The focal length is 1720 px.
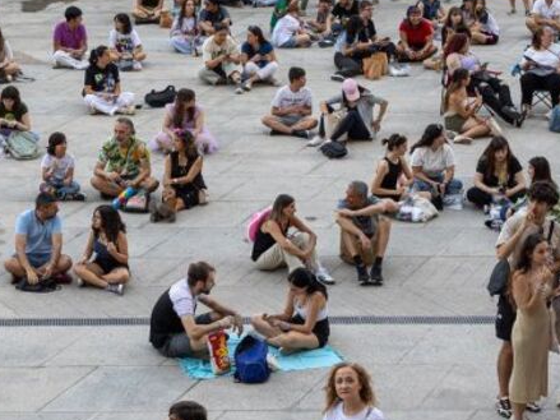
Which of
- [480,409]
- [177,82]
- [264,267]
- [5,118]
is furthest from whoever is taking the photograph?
[177,82]

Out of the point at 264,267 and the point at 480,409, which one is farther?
the point at 264,267

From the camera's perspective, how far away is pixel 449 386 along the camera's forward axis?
12.0m

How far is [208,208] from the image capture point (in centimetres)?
1603

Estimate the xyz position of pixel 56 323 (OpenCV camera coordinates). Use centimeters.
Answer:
(-171, 87, 1311)

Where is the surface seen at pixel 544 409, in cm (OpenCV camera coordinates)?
(174, 132, 1167)

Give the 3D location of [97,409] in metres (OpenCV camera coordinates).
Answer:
(-1.22, 1.33, 11.46)

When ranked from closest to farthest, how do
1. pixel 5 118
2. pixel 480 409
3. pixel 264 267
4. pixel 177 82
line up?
pixel 480 409
pixel 264 267
pixel 5 118
pixel 177 82

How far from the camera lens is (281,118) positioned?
18.4 m

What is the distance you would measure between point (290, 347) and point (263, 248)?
197cm

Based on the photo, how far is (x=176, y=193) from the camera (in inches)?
624

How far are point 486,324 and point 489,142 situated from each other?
377 cm

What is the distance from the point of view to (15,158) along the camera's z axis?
1738 centimetres

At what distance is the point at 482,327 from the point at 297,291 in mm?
1625

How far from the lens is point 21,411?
11.4 m

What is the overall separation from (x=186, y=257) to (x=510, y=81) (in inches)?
287

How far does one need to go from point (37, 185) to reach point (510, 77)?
6827 mm

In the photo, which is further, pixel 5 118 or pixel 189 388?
pixel 5 118

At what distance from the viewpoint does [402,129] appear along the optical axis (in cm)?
1881

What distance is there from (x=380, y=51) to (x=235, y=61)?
1880mm

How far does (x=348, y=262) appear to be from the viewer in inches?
572

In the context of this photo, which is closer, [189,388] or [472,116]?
[189,388]

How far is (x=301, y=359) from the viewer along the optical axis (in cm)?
1239
